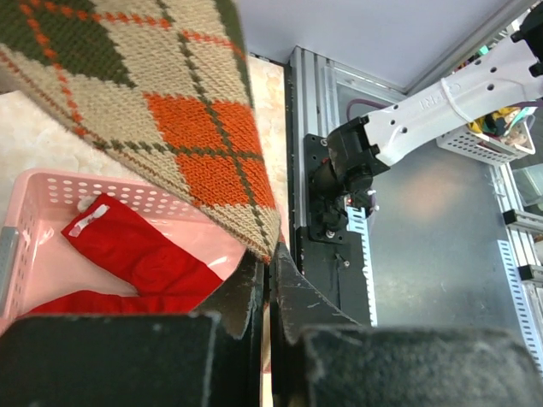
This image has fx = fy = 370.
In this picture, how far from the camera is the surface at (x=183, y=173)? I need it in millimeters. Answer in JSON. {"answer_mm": 93}
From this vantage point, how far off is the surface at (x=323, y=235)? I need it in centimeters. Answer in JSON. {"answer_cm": 57.9}
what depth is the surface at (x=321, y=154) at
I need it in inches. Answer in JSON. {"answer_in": 25.6}
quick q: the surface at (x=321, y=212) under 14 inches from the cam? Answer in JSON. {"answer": false}
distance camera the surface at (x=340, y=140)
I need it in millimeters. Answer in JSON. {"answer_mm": 516}
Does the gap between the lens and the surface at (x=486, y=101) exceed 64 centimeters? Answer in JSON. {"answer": false}
